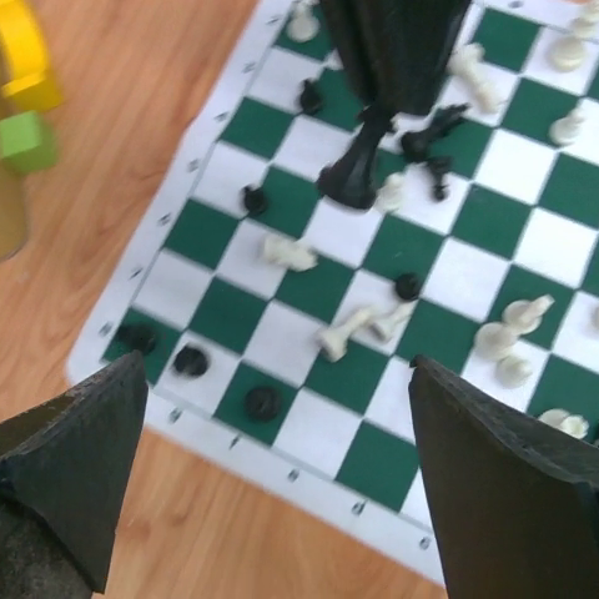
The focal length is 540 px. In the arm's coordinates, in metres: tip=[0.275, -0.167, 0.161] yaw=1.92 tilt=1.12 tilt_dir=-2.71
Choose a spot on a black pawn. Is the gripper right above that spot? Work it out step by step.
Black pawn: at (263, 398)
Going straight down, the gripper lands at: (321, 398)
Gap right in the picture: about -0.030 m
Gap up in the picture: about -0.001 m
Picture right, in the arm's axes = (cos(yaw), sin(yaw)) = (cos(1.92), sin(1.92)) = (-0.342, 0.940)
Picture up, in the arm's axes = (-sin(yaw), cos(yaw)) = (-0.940, -0.342)
Move = gap right * picture right + gap up * picture up = -0.030 * (-0.342, 0.940) + (-0.001) * (-0.940, -0.342) = (0.011, -0.028) m
New position = tip + move = (0.275, -0.167) + (0.011, -0.028) = (0.286, -0.195) m
Length of the move = sqrt(0.011^2 + (-0.028)^2) = 0.030 m
Lined up (within 0.02 m)? 0.030 >= 0.02, so no
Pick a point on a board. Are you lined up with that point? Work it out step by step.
Board: at (594, 221)
Going straight down, the gripper lands at: (321, 398)
Gap right in the picture: about 0.151 m
Gap up in the picture: about 0.095 m
Picture right, in the arm's axes = (cos(yaw), sin(yaw)) = (cos(1.92), sin(1.92)) = (-0.342, 0.940)
Picture up, in the arm's axes = (-sin(yaw), cos(yaw)) = (-0.940, -0.342)
Move = gap right * picture right + gap up * picture up = 0.151 * (-0.342, 0.940) + 0.095 * (-0.940, -0.342) = (-0.141, 0.109) m
New position = tip + move = (0.275, -0.167) + (-0.141, 0.109) = (0.134, -0.058) m
Length of the move = sqrt((-0.141)^2 + 0.109^2) = 0.178 m
Lined up (within 0.02 m)? 0.178 >= 0.02, so no
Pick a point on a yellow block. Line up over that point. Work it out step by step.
Yellow block: at (33, 92)
Going straight down, the gripper lands at: (321, 398)
Gap right in the picture: about -0.176 m
Gap up in the picture: about 0.184 m
Picture right, in the arm's axes = (cos(yaw), sin(yaw)) = (cos(1.92), sin(1.92)) = (-0.342, 0.940)
Picture up, in the arm's axes = (-sin(yaw), cos(yaw)) = (-0.940, -0.342)
Move = gap right * picture right + gap up * picture up = -0.176 * (-0.342, 0.940) + 0.184 * (-0.940, -0.342) = (-0.113, -0.228) m
New position = tip + move = (0.275, -0.167) + (-0.113, -0.228) = (0.162, -0.395) m
Length of the move = sqrt((-0.113)^2 + (-0.228)^2) = 0.254 m
Lined up before moving (within 0.02 m)? 0.254 >= 0.02, so no
